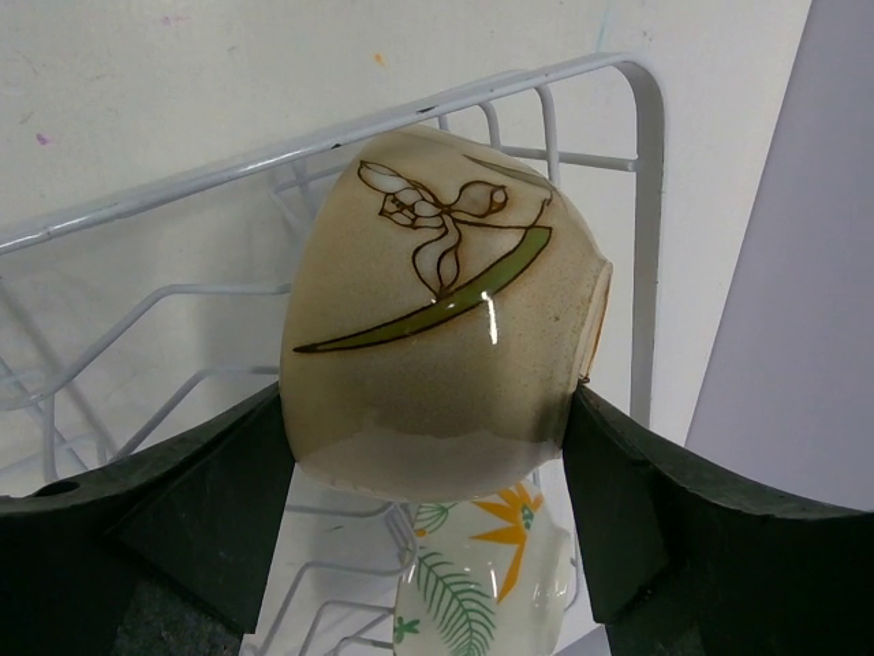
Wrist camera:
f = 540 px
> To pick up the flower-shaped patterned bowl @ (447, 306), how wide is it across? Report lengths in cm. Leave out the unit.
7.3
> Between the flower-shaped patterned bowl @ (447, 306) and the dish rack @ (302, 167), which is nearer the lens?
flower-shaped patterned bowl
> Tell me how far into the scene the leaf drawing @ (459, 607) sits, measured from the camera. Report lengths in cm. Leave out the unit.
20.1
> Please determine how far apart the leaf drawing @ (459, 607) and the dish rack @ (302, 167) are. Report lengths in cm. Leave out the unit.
18.0
